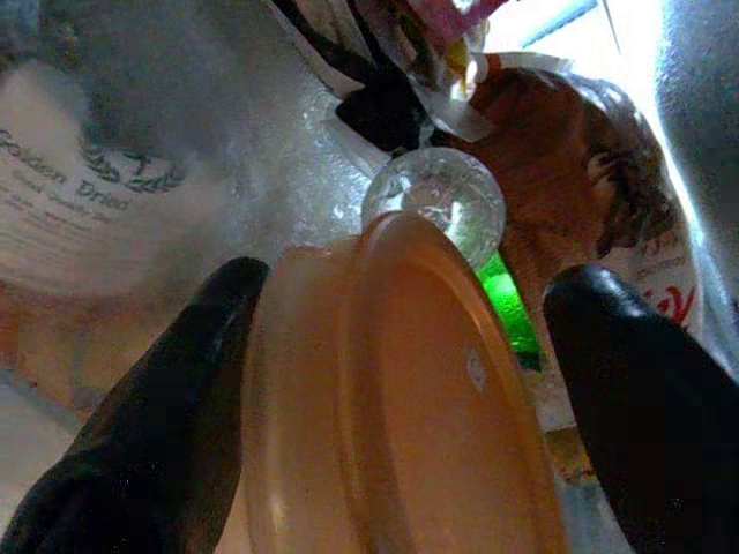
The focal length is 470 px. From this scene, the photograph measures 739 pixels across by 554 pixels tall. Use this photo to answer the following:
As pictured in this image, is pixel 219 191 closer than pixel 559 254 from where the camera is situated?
Yes

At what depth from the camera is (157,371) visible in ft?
0.211

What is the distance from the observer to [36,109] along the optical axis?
11.9 centimetres

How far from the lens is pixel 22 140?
11.7 cm

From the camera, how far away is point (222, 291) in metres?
0.081

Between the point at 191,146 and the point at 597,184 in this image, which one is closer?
the point at 191,146

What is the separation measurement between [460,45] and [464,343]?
0.553 ft

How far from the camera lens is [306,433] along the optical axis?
65 mm

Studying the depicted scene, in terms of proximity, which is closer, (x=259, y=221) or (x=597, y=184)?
(x=259, y=221)

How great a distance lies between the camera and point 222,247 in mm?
167

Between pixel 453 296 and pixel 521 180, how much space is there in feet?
0.416

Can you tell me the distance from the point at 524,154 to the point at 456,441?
16.7cm

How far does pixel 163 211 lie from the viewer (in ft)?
0.478

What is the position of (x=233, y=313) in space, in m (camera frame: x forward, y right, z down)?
(0.075, -0.023, 0.006)

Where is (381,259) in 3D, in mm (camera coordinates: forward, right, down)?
(92, 1, -3)

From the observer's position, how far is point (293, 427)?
0.065m

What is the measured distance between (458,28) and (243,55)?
11.1cm
